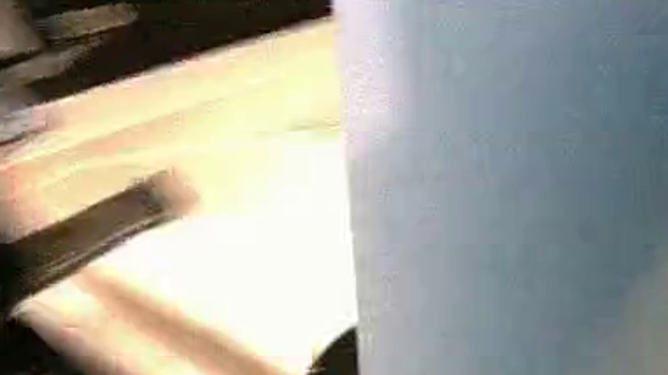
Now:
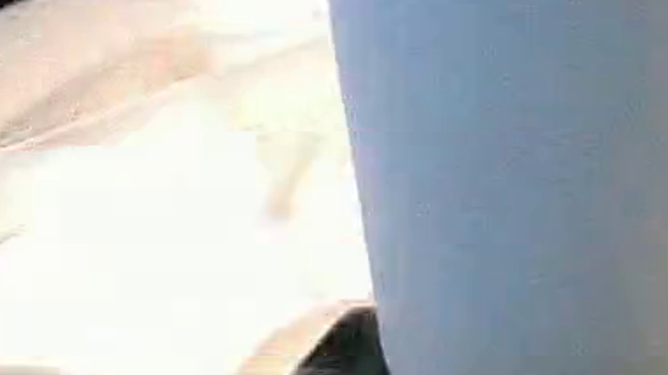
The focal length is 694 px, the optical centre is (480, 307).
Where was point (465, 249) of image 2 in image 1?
moved
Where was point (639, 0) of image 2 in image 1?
moved
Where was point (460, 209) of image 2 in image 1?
moved
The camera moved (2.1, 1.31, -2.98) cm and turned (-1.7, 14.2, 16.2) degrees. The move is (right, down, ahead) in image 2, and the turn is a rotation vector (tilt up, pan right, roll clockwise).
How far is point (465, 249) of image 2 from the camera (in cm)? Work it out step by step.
In image 1: it moved, so can't triangulate
Depth ≈ 5.7 cm
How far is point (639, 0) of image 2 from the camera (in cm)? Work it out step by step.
In image 1: it moved, so can't triangulate
Depth ≈ 4.7 cm
